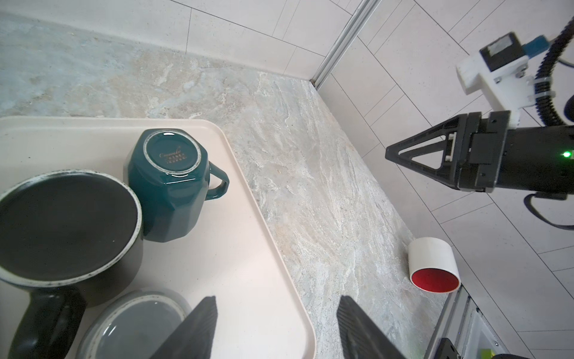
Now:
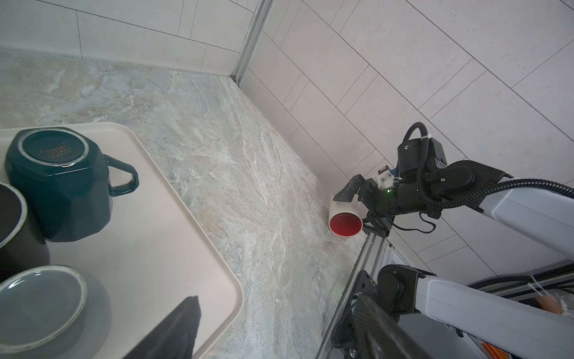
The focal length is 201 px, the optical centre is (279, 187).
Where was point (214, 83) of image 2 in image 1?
[295, 87]
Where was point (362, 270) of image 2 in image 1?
[445, 338]
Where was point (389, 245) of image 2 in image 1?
[476, 309]
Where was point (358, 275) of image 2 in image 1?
[440, 343]
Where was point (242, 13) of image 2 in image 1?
[339, 14]
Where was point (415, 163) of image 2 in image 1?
moved
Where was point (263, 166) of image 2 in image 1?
[338, 185]
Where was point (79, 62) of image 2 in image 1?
[185, 58]
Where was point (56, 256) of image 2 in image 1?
[147, 255]
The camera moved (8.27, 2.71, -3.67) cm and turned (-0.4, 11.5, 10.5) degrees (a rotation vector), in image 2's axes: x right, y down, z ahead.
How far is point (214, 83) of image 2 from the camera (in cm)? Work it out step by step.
In image 1: (295, 87)
Lens distortion: small, but non-square pixels can throw off triangulation
Depth by eye ≈ 64.4 cm
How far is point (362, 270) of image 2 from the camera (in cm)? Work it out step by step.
In image 1: (445, 338)
Lens distortion: small, but non-square pixels can throw off triangulation
Depth by eye ≈ 49.0 cm
